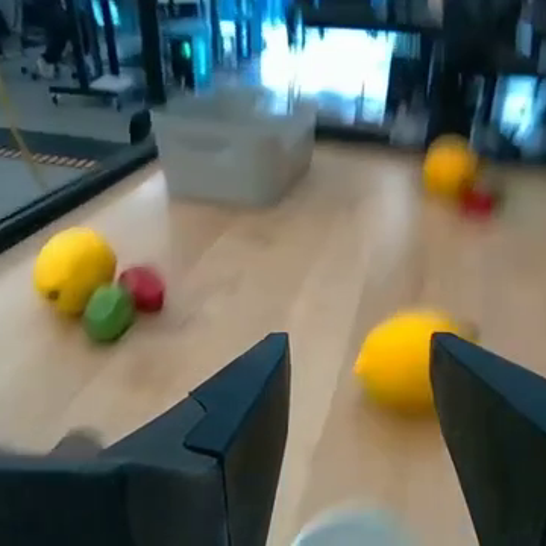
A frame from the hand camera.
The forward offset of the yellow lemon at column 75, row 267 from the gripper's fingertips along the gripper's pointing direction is 8.2 in.
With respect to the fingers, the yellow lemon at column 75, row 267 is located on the left.
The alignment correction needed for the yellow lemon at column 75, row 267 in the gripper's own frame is 6.7 in left and 1.9 in down.
